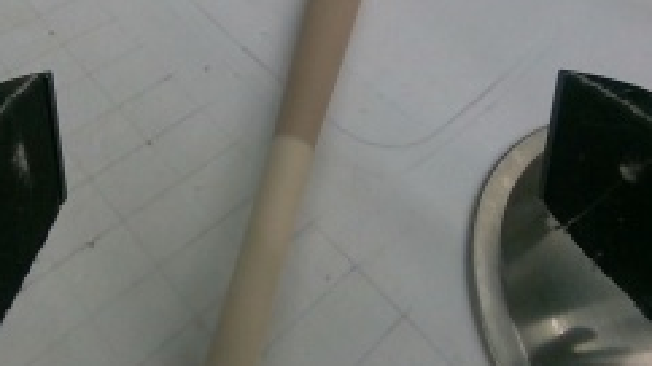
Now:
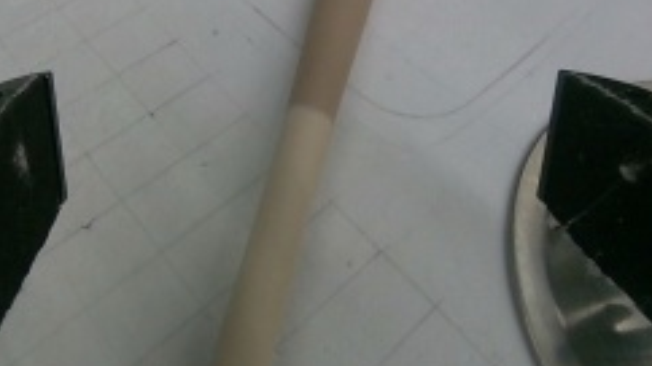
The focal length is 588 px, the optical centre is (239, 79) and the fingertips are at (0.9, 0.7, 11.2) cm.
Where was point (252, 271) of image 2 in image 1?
[243, 280]
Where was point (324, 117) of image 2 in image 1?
[306, 145]
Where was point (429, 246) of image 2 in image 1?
[399, 262]
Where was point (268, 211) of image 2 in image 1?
[255, 229]
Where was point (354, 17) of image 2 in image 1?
[332, 56]
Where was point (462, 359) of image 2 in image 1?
[427, 362]
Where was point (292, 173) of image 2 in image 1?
[277, 195]
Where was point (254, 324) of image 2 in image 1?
[244, 328]
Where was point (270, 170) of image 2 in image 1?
[257, 194]
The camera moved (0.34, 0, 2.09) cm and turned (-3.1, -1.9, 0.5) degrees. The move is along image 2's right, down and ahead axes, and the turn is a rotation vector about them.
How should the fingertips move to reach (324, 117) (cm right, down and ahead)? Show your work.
Match in image 1: (306, 145)
Lens distortion: small
Without the rotation = (306, 145) rotated by (3.1, 1.9, -0.5) degrees = (326, 112)
Disparity in y = 112 - 117 = -5 px, too small to triangulate
Depth ≈ 17.1 cm
Right of the camera = (x - centre x) * depth / focal length = (324 - 239) * 17.1 / 588 = 2.5 cm
Down from the camera = (y - centre y) * depth / focal length = (117 - 79) * 17.1 / 588 = 1.1 cm
Offset = (right, down, depth) - fingertips = (2.5, 1.1, 17.1) - (0.9, 0.7, 11.2) = (1.6, 0.4, 5.9) cm
Between the fingers? no
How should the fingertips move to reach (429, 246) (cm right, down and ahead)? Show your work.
Match in image 1: (399, 262)
Lens distortion: small
Without the rotation = (399, 262) rotated by (3.1, 1.9, -0.5) degrees = (419, 228)
Disparity in y = 228 - 246 = -18 px
Pixels from centre = 228 - 79 = 149 px
Depth = (focal length * move down - pixels from centre * move ahead) / disparity = (588 * 0 - 149 * 2.09) / (-18) = (0 - 311.41) / (-18) = -311.41 / (-18) = 17.3 cm
Right of the camera = (x - centre x) * depth / focal length = (429 - 239) * 17.3 / 588 = 5.6 cm
Down from the camera = (y - centre y) * depth / focal length = (246 - 79) * 17.3 / 588 = 4.9 cm
Offset = (right, down, depth) - fingertips = (5.6, 4.9, 17.3) - (0.9, 0.7, 11.2) = (4.7, 4.2, 6.1) cm
Between the fingers? no
